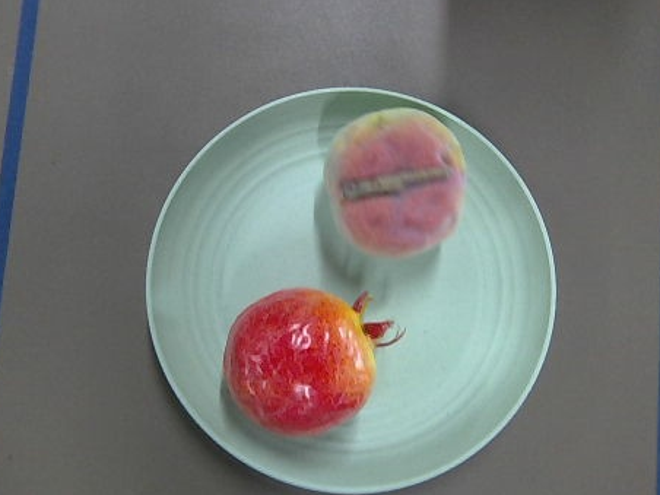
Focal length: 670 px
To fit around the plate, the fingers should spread 23 cm.
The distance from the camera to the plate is 40 cm.
